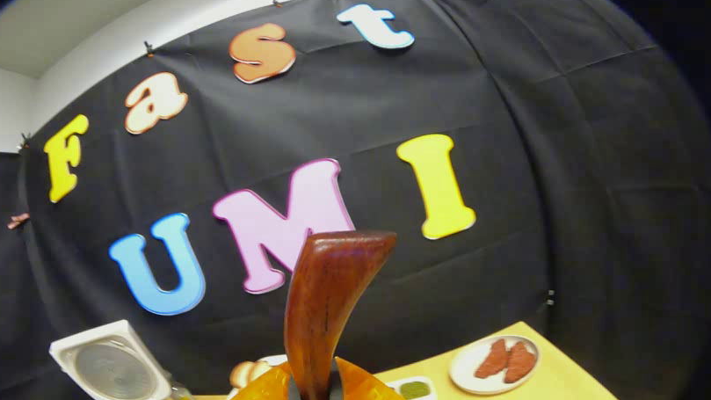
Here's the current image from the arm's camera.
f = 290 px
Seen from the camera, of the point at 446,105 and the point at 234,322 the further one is the point at 446,105.
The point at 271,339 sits 67.7 cm from the camera.
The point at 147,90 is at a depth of 70.1 cm.
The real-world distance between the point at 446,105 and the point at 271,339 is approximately 92.7 cm.
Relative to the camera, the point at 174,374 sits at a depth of 62.4 cm.
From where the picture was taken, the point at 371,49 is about 77.2 cm away.
